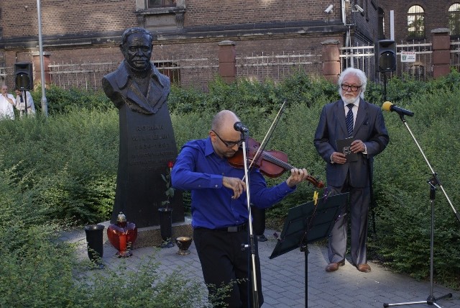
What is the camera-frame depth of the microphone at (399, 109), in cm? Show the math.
Edge pixels: (382, 104), (414, 114)
True span across the line of sight ≈ 32.9 cm
Span in pixels = √((414 − 382)² + (114 − 104)²) = 34 px
Focal length ≈ 680 px
Depth = focal length × true span ÷ span in pixels = 680 × 32.9 ÷ 34 = 658.0 cm
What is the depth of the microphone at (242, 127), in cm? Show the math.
Edge pixels: (233, 124), (248, 130)
True span across the line of sight ≈ 10.9 cm
Span in pixels = √((248 − 233)² + (130 − 124)²) = 16 px
Depth = focal length × true span ÷ span in pixels = 680 × 10.9 ÷ 16 = 463.2 cm
